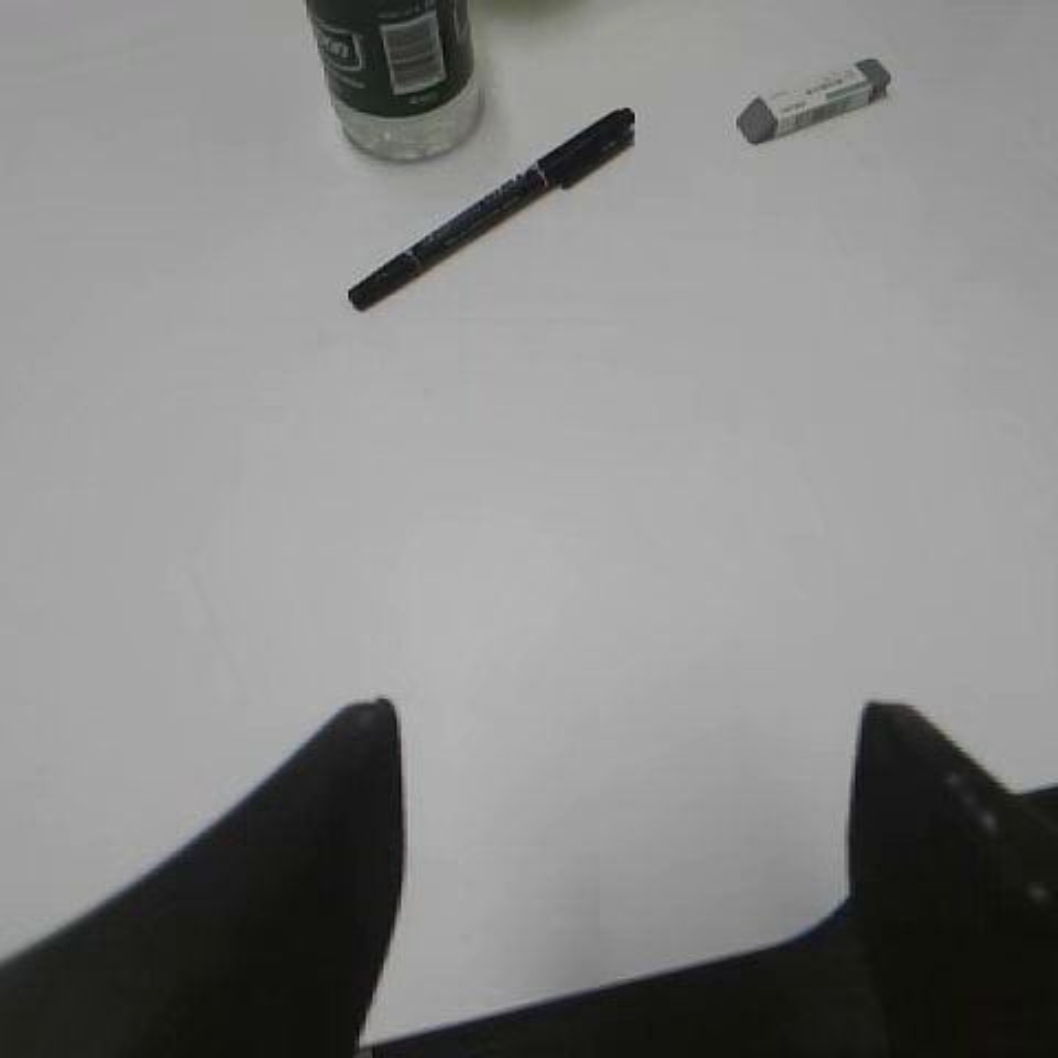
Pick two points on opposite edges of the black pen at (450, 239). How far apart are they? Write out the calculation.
True size ≈ 13.8 cm
Endpoints: (351, 303), (633, 122)
Size in the image = sqrt((633 - 351)^2 + (303 - 122)^2) = 335 px
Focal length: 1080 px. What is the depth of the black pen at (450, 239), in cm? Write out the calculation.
Distance = focal length * true size / size in the image = 1080 * 13.8 / 335 = 44.5 cm
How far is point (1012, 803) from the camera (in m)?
0.094
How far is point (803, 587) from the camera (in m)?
0.359
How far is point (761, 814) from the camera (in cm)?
32.5
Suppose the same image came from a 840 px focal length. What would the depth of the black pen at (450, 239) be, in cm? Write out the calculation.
Distance = focal length * true size / size in the image = 840 * 13.8 / 335 = 34.6 cm
